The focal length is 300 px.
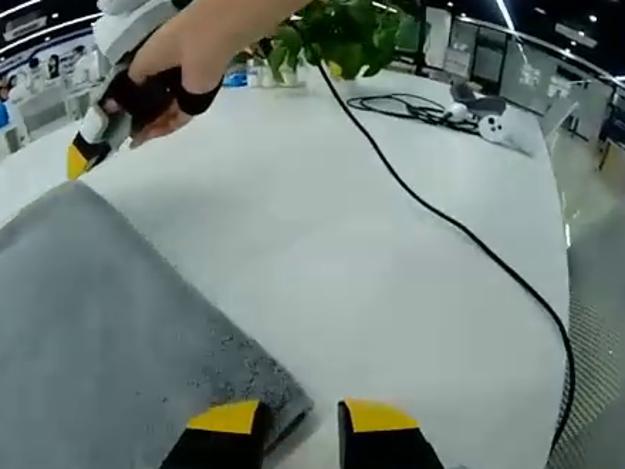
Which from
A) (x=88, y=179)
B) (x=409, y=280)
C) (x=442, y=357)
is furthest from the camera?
(x=88, y=179)

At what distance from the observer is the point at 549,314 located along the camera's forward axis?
0.172 m

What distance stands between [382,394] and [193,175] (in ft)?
0.935

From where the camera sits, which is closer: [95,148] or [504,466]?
[504,466]

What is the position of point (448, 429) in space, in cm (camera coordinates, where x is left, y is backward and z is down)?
(-6.7, -11.3, 9.4)

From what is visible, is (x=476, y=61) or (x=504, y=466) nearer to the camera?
(x=504, y=466)

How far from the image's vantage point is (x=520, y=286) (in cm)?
19.6

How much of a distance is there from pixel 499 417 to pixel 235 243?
209mm

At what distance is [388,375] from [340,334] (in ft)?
0.118

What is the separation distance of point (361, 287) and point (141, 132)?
22.5 cm

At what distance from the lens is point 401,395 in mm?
130

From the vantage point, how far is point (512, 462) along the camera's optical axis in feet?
0.305

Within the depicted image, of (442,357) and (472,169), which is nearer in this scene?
(442,357)

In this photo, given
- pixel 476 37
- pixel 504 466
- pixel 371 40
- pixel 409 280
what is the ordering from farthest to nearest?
pixel 476 37 > pixel 371 40 > pixel 409 280 > pixel 504 466

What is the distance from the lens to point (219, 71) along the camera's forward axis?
0.606ft

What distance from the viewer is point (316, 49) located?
0.592 metres

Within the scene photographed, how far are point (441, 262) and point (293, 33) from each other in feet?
2.097

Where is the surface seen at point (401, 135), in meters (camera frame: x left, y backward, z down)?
(-0.144, -0.461, -0.164)

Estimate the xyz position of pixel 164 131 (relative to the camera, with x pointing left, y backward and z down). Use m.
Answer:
(0.132, -0.237, -0.095)

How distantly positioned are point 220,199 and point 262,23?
163 millimetres

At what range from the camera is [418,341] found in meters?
0.156

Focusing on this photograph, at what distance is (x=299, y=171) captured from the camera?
32.3 centimetres

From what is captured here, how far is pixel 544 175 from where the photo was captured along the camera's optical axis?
424mm
